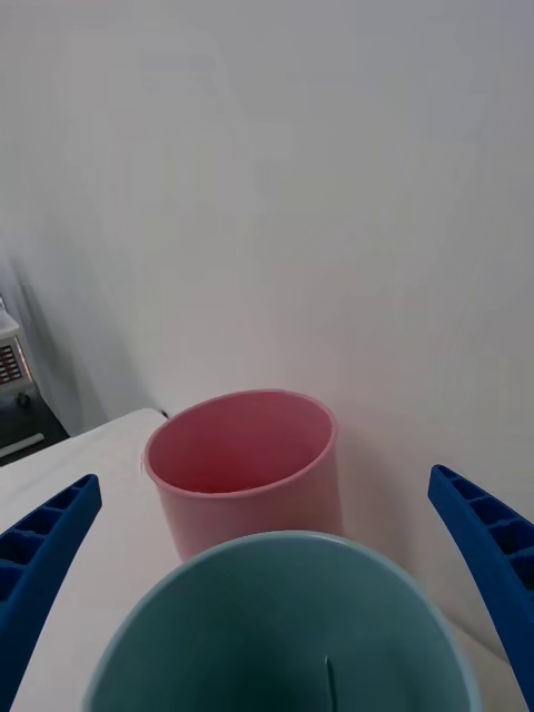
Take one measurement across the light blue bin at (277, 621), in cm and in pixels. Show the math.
Real size ≈ 15.5 cm
Edge pixels: (126, 621), (444, 621)
Apparent size = 444 - 126 = 318 px
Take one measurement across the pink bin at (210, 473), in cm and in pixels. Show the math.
Real size ≈ 13.7 cm
Edge pixels: (157, 484), (334, 456)
Apparent size = √((334 - 157)² + (484 - 456)²) = 179 px
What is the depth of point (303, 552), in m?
0.259
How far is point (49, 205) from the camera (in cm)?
110.5
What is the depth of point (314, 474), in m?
0.323
